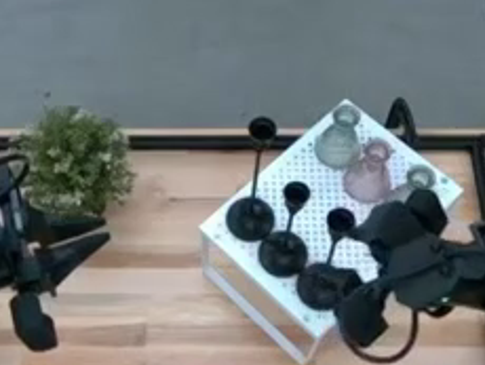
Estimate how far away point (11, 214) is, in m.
0.648
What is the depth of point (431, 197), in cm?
74.0
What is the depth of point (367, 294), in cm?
68.8
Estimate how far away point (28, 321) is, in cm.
57.5
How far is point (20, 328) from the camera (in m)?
0.573
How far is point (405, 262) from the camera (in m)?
0.607
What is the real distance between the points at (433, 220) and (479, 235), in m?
0.128
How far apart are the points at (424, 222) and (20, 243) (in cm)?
42.7
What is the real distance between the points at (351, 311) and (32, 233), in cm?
32.3
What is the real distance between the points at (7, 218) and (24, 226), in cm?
1.8
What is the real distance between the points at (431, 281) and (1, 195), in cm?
41.0
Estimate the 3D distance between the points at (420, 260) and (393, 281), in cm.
11.3
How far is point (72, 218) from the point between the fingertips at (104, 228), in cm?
3.1
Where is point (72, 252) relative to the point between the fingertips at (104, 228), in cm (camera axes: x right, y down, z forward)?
-2.6, 2.2, -2.0
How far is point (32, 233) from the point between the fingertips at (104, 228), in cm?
6.8
